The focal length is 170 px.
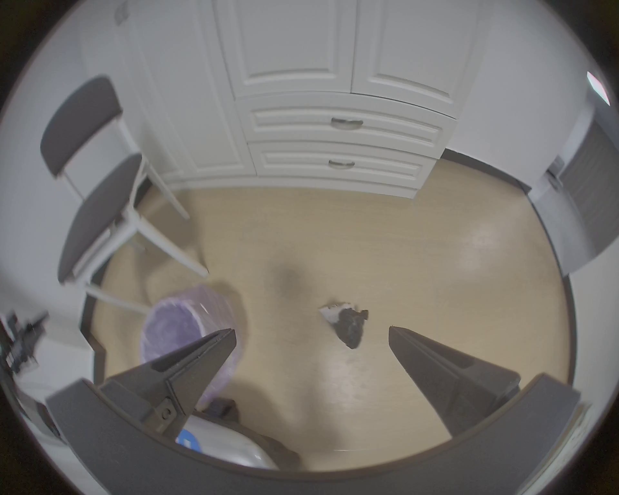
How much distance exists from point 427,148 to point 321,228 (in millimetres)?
543

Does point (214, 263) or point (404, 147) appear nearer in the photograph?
point (404, 147)

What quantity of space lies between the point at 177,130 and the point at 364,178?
0.886 metres

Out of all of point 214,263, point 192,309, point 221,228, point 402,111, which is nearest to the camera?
point 192,309

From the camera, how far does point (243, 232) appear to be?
0.708 m

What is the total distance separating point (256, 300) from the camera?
1.867ft

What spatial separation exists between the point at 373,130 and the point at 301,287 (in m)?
0.620

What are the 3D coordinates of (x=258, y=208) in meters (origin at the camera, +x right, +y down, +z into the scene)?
(-0.244, -0.187, 0.769)

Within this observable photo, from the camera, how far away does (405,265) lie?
0.607 metres

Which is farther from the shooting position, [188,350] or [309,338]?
[309,338]

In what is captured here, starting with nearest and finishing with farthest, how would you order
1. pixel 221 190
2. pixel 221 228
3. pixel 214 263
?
pixel 214 263, pixel 221 228, pixel 221 190

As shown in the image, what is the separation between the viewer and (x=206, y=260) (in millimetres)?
650

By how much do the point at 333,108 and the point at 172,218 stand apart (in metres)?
0.959

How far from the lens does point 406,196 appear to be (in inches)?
30.03

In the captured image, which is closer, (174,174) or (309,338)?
(309,338)

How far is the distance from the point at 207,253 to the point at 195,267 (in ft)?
0.420

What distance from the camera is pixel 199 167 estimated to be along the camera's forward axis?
2.384ft

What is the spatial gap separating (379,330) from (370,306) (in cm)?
8.7

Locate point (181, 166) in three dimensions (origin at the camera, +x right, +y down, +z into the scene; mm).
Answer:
(-696, -443, 715)

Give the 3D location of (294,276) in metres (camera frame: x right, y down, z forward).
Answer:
(-0.052, 0.105, 0.607)

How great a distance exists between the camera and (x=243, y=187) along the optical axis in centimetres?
84.8

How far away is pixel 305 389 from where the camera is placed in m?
0.425

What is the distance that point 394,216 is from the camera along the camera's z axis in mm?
723
